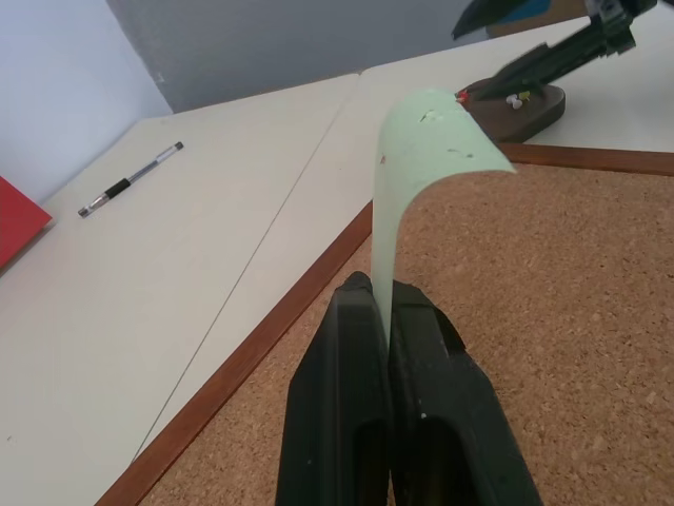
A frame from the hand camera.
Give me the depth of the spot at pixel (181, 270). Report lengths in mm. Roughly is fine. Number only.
311

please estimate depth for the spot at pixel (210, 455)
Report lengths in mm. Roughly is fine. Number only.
178

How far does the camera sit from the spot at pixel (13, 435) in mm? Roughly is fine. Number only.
239

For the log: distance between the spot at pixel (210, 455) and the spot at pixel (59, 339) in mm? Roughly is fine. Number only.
188

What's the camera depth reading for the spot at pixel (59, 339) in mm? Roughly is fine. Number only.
295

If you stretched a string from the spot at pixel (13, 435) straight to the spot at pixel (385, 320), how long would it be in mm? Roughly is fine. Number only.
275

